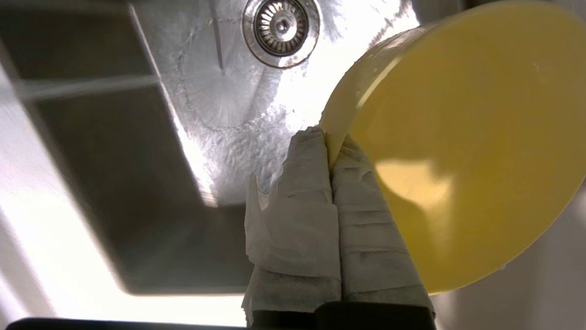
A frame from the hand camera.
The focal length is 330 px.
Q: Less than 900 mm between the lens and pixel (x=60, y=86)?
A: Yes.
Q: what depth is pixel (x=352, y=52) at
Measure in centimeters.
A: Around 46.9 cm.
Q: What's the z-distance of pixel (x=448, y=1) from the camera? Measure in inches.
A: Around 15.9 in.
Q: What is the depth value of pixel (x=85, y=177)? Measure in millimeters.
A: Around 434 mm.
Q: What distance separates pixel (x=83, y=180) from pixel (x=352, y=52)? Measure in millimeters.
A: Around 402 mm.
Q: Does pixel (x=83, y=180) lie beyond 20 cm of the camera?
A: Yes.
